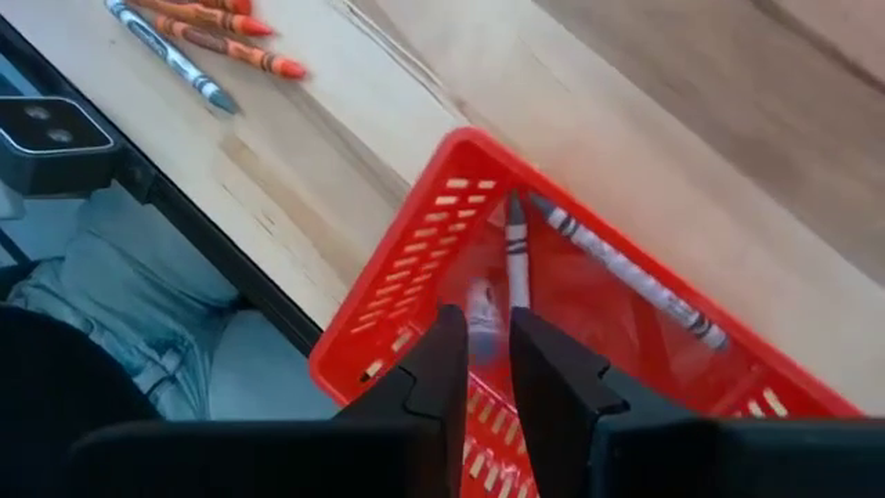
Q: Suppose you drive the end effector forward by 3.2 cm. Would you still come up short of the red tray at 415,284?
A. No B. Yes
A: B
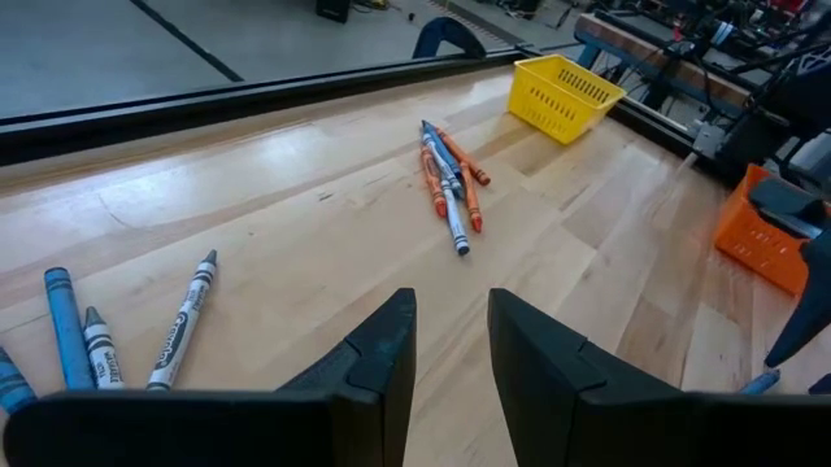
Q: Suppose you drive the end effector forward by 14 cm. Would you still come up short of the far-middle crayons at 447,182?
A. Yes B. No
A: A
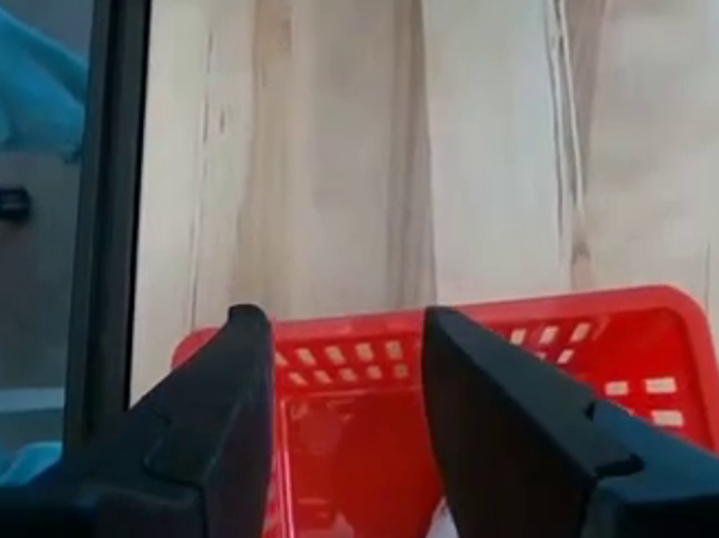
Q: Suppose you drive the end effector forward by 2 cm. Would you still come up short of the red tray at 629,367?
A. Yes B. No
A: A
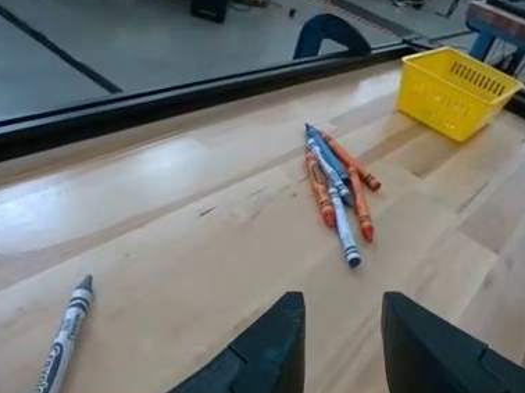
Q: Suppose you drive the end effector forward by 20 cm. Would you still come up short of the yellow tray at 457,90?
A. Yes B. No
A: A
